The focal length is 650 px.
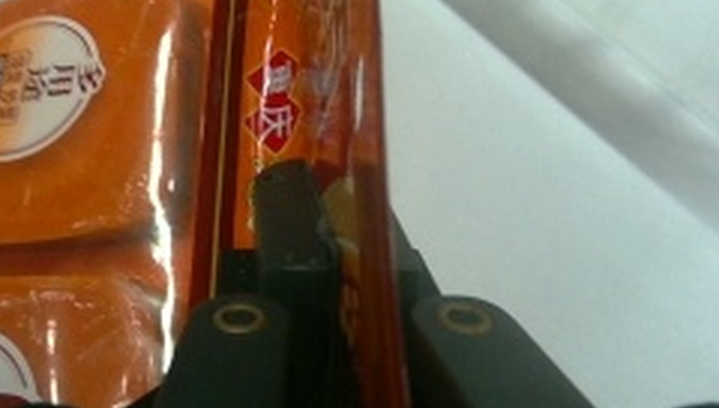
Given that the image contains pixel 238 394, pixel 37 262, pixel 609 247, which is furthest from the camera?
pixel 609 247

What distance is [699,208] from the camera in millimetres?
176

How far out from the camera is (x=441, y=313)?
0.250ft

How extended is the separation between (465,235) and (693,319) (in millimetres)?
54

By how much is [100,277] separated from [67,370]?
23 millimetres

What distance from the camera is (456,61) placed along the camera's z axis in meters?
0.19

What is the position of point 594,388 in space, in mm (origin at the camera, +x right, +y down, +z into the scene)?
(52, 41, 159)

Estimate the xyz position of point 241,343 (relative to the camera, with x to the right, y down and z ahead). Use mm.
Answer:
(-13, 15, 68)

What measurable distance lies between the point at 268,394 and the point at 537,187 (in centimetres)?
12.9

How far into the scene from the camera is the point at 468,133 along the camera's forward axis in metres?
0.18

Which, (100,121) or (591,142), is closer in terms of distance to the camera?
(100,121)

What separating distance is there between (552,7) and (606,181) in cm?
5.5

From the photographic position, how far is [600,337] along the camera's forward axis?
163mm

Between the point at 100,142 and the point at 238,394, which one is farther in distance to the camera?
the point at 100,142

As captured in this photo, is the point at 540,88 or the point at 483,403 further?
the point at 540,88

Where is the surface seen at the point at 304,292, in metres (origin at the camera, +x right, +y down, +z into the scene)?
(-0.007, 0.011, 0.081)

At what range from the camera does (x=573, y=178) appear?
0.583ft

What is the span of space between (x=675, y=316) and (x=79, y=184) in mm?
145

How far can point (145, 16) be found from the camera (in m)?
0.17

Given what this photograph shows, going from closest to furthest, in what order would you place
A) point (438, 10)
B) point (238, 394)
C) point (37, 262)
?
point (238, 394) < point (37, 262) < point (438, 10)

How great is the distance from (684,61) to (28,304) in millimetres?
182

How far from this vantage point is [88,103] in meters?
0.16

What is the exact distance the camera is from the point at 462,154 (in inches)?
7.04
